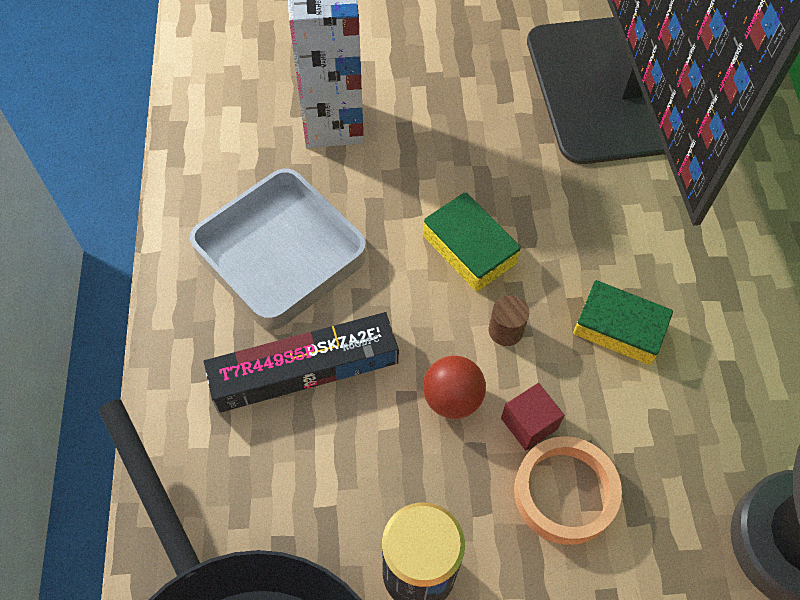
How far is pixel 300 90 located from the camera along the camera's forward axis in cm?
93.6

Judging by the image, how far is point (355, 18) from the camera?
2.805 feet

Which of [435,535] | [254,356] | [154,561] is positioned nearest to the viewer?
[435,535]

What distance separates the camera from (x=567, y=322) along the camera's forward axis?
91.7 cm

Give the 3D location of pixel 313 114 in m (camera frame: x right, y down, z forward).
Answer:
(-0.097, -0.208, 0.972)

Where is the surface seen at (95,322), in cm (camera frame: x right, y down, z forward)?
(-59.1, 4.4, 168.6)

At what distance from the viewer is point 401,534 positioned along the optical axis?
2.255 feet

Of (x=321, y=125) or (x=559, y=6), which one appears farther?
(x=559, y=6)

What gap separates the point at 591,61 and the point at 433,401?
51.1 centimetres

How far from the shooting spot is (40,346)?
4.936ft

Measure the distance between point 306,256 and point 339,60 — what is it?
210mm

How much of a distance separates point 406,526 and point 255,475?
20.3cm

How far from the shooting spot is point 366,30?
1.115 meters

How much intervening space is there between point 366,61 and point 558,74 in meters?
0.239

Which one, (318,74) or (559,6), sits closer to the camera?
(318,74)

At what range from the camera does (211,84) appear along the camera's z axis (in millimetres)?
1068

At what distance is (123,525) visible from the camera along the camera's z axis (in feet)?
2.656
